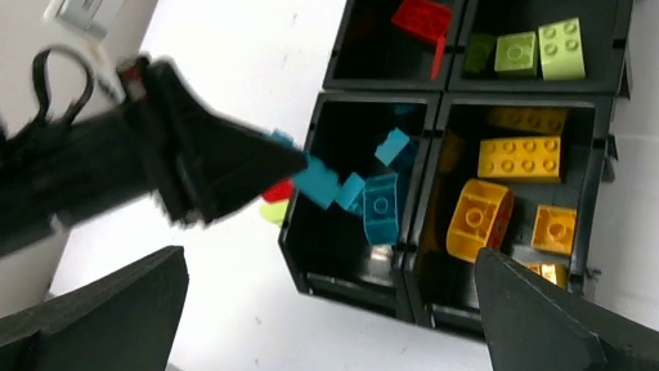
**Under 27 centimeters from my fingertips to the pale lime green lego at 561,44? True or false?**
False.

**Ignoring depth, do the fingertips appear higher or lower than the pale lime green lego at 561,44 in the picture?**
Lower.

